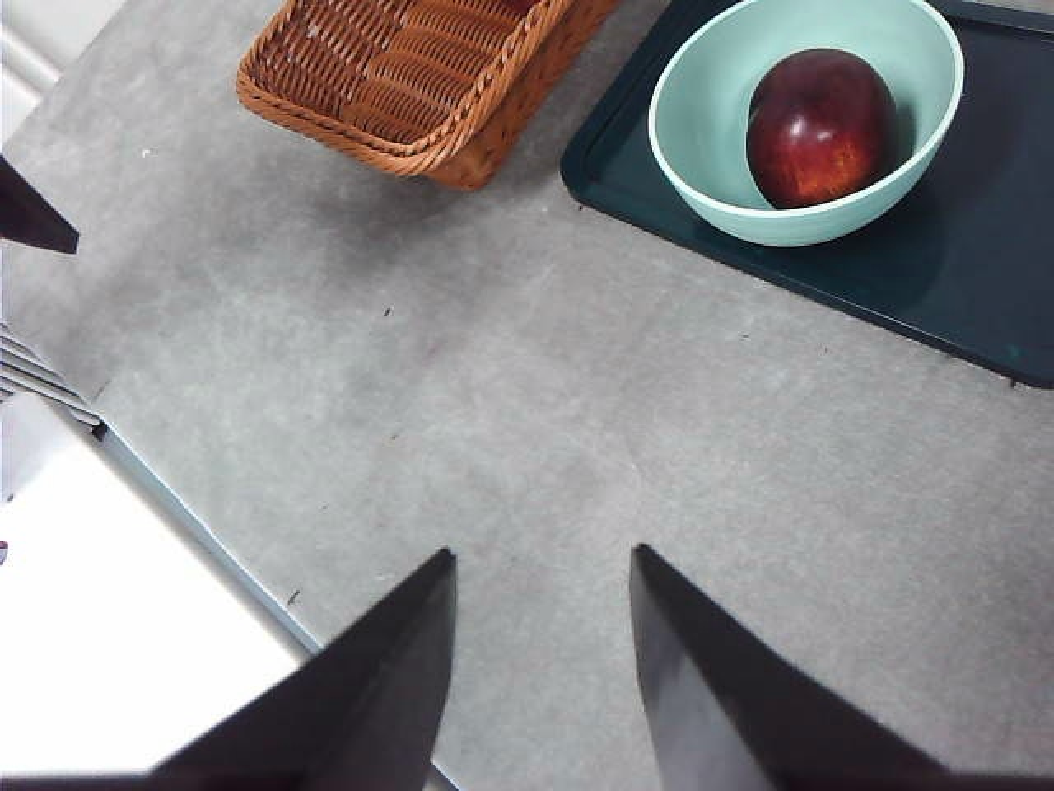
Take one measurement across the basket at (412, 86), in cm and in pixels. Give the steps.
Actual size ≈ 18.3 cm
Edge pixels: (237, 94), (545, 94)
Size in pixels = 545 − 237 = 308 px
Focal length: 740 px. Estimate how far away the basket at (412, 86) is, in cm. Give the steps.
Distance from the camera = focal length × actual size ÷ size in pixels = 740 × 18.3 ÷ 308 = 44.0 cm
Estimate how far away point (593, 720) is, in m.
0.29
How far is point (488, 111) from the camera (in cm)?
36.3
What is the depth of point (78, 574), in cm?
42.5
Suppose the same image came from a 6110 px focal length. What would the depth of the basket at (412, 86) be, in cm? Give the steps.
Distance from the camera = focal length × actual size ÷ size in pixels = 6110 × 18.3 ÷ 308 = 363.0 cm
